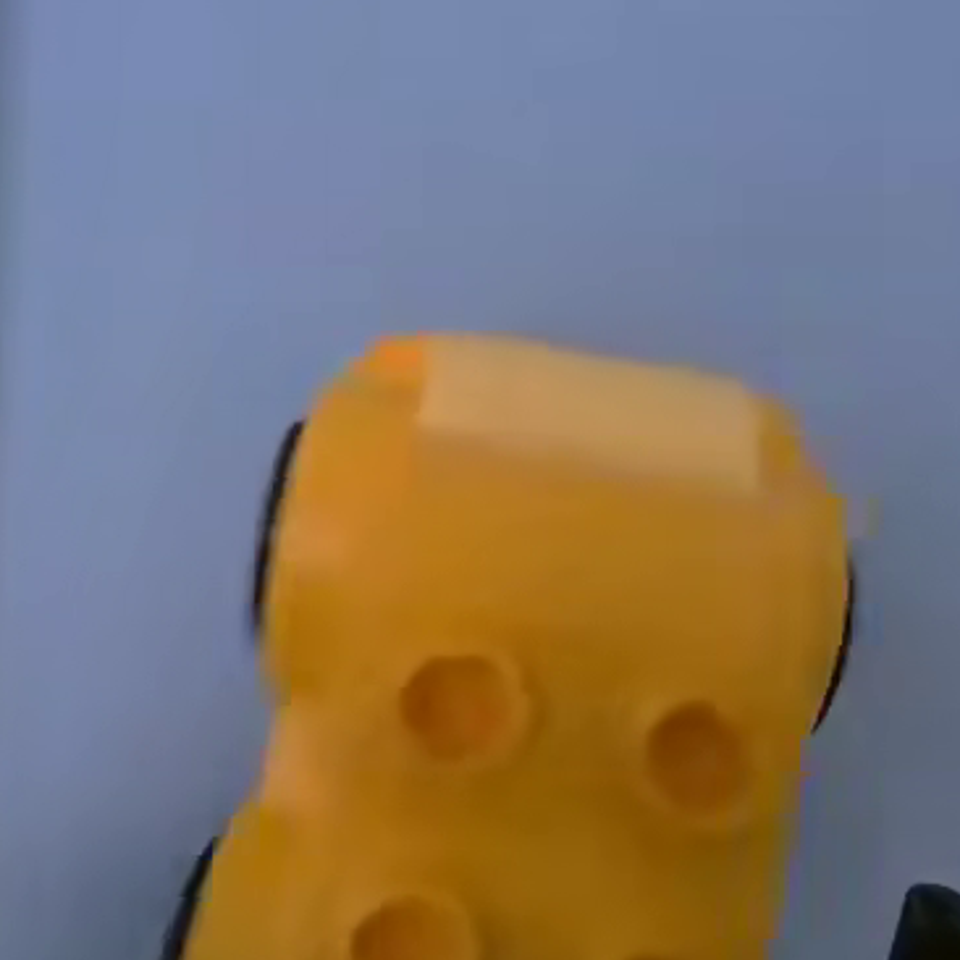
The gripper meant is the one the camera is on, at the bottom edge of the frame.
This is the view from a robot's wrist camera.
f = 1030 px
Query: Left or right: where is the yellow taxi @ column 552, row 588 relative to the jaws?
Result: right
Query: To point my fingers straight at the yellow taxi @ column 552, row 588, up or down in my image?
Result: up
